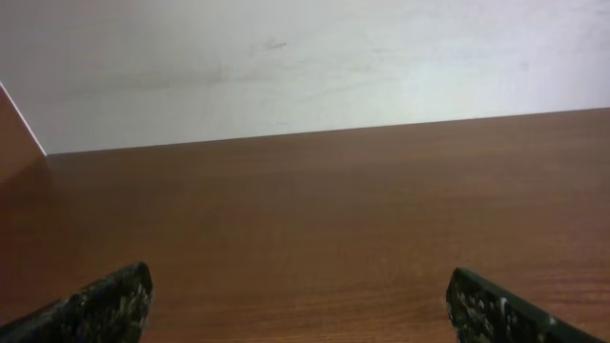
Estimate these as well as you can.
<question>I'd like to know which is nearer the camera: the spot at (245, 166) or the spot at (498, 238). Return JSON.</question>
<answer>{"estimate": "spot at (498, 238)"}</answer>
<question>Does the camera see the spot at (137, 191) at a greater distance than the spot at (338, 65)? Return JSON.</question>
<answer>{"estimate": false}</answer>
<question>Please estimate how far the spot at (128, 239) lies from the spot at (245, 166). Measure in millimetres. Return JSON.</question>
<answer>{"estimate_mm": 209}</answer>
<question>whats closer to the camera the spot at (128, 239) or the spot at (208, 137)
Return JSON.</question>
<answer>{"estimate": "spot at (128, 239)"}</answer>
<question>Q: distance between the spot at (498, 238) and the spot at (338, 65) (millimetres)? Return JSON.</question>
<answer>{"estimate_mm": 383}</answer>
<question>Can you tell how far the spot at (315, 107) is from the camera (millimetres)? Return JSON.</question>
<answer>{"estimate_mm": 605}</answer>
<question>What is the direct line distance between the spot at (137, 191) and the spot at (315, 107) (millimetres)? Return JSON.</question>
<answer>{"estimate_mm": 345}</answer>
